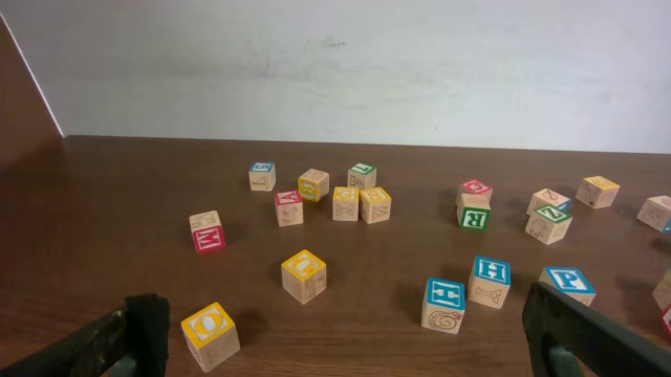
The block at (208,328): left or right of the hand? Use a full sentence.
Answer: Relative to the end effector, the block at (208,328) falls on the left.
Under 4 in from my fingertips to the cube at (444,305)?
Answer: Nope.
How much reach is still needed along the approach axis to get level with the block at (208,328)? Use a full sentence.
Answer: The approach-axis offset between the TCP and the block at (208,328) is 10.7 cm.
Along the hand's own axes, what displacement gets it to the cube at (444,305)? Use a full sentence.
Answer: Move the gripper 8.6 cm to the right, 12.9 cm down and 13.1 cm forward.
